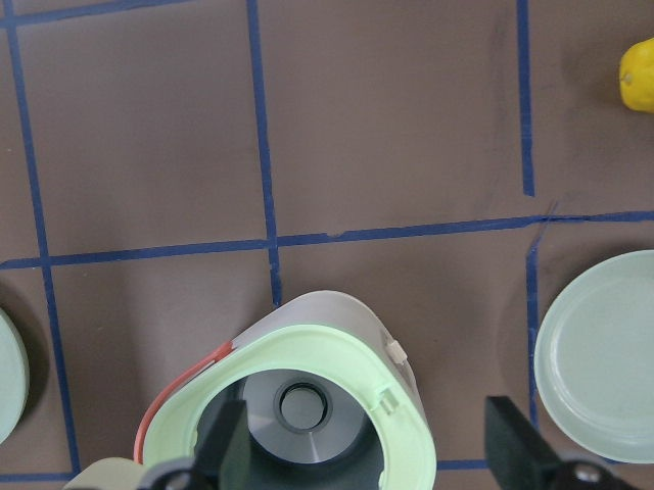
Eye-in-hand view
Give me the direct distance from the surface at (462, 226) to the surface at (100, 435). Report lengths in millimetres.
442
What's the depth of the surface at (253, 217) in this frame? Report lengths in millimetres.
463
distance from the surface at (253, 217) to the surface at (577, 348)? Report lengths in millimetres.
331
Does the surface at (118, 25) fall at a range of less than 300 millimeters from the camera? (Y/N)
N.
What is the distance between the camera and the surface at (462, 226)? Report lengths in millimetres.
447
